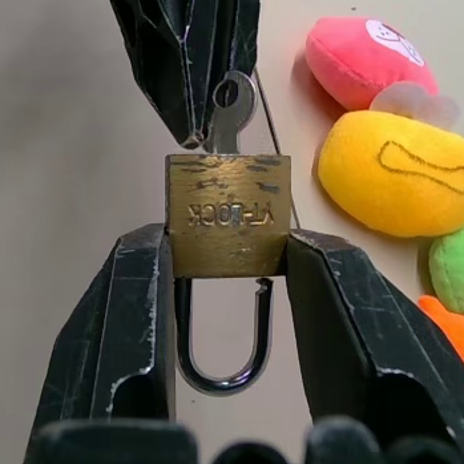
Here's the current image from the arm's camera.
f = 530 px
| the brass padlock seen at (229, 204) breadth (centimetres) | 2.6 |
